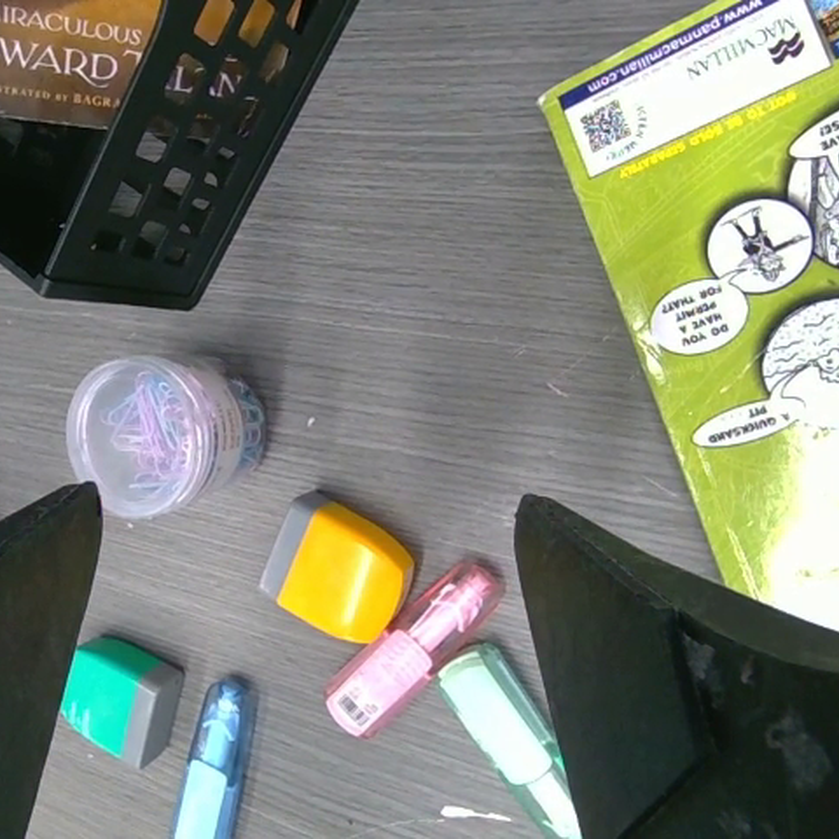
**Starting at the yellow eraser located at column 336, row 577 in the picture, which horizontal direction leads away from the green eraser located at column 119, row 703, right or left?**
right

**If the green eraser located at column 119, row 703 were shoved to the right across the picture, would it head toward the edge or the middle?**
the middle

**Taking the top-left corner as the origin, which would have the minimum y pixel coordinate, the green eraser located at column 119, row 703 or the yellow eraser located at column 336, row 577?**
the yellow eraser

